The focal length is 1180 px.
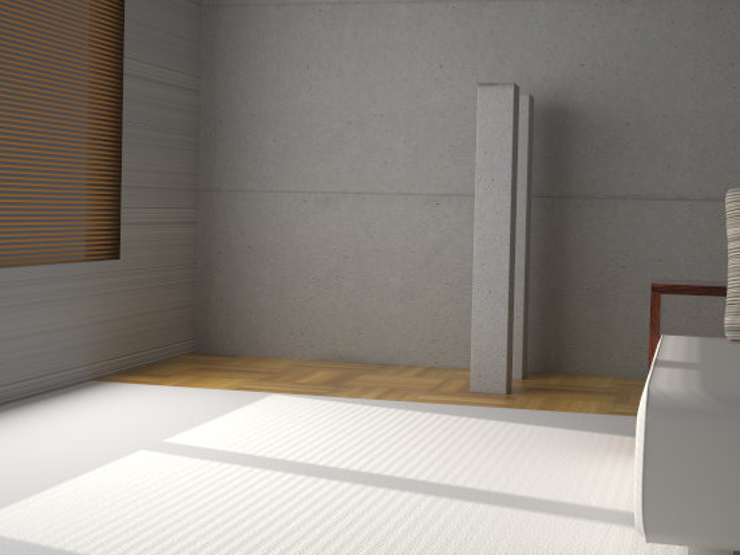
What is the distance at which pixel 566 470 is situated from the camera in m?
4.60

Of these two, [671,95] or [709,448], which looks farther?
[671,95]

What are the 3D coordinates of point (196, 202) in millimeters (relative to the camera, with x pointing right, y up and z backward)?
(-1154, 500, -7865)

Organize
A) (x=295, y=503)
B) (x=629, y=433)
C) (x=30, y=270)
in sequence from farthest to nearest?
(x=30, y=270) > (x=629, y=433) > (x=295, y=503)

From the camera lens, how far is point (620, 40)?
7.10 metres

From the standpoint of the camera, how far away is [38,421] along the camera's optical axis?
538cm

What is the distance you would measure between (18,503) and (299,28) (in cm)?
444

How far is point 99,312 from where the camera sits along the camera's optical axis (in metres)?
6.67

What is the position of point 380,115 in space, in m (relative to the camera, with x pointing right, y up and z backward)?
(0.07, 1.04, -7.53)

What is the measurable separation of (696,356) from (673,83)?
3.41m

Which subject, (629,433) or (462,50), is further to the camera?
(462,50)

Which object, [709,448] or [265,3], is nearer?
[709,448]

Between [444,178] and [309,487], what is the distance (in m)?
3.55

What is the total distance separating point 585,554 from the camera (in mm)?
3479

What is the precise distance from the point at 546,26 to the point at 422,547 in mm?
4476

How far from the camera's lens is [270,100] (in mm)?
7719

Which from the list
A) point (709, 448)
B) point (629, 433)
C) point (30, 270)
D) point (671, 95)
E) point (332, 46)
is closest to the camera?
point (709, 448)

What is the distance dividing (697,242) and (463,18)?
2001 mm

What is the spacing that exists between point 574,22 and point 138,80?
2659 mm

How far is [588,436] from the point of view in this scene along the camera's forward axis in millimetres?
5287

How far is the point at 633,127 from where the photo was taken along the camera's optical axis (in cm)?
711

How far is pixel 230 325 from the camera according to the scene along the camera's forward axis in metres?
7.87

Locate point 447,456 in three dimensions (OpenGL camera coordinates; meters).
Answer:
(0.31, -0.72, -4.80)
